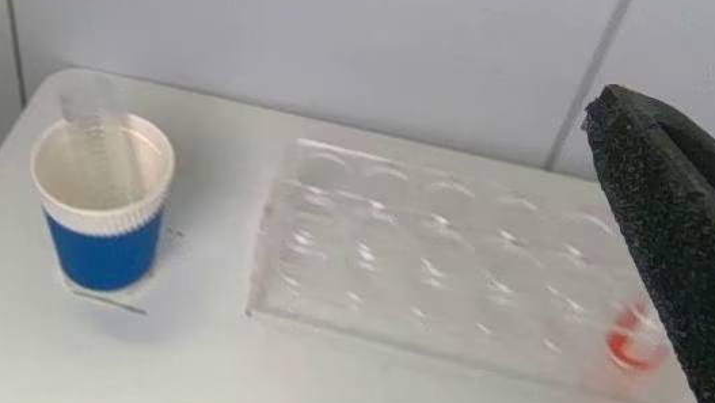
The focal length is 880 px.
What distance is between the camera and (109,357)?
0.50 meters

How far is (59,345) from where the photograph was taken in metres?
0.50

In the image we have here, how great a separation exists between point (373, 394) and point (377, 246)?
9.5cm

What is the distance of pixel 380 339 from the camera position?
0.54m

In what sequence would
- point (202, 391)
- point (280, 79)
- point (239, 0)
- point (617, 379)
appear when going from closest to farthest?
point (202, 391), point (617, 379), point (239, 0), point (280, 79)

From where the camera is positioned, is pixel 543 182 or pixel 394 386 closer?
pixel 394 386

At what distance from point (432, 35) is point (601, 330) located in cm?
20.9

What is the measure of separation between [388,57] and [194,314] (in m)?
0.22

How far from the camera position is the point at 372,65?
2.025 feet

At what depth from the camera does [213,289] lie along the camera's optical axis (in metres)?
0.55

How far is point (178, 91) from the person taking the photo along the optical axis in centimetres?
66.1

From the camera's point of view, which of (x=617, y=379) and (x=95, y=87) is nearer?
(x=617, y=379)

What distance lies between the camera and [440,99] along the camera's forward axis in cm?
63.1

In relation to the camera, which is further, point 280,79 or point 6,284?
point 280,79

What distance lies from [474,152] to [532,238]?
0.09 m

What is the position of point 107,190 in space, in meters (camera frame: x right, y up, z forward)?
(-0.156, 0.006, 0.531)

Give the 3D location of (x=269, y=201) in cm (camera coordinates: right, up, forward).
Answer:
(-6.0, 0.0, 58.9)

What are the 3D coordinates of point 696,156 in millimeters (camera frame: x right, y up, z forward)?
(39, 6, 114)

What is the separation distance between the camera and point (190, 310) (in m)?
0.54

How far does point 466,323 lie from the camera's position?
1.799ft

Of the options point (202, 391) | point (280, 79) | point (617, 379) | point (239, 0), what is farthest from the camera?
point (280, 79)

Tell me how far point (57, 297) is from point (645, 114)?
46.4cm

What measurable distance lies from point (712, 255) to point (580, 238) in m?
0.52
